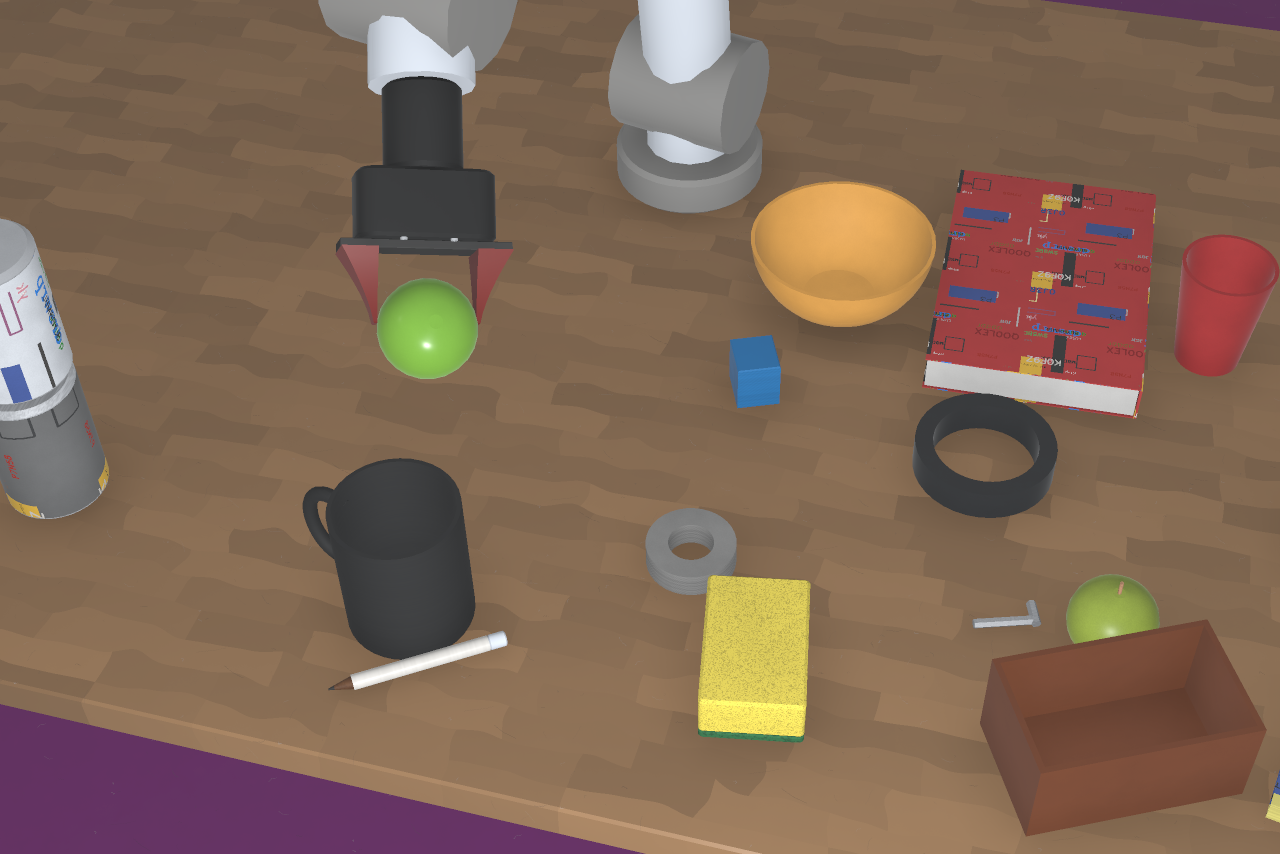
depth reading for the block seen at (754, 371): 1.36 m
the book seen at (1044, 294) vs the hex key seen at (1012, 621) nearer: the hex key
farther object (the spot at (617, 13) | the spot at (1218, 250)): the spot at (617, 13)
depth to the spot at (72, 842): 2.01 m
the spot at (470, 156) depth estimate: 1.61 m
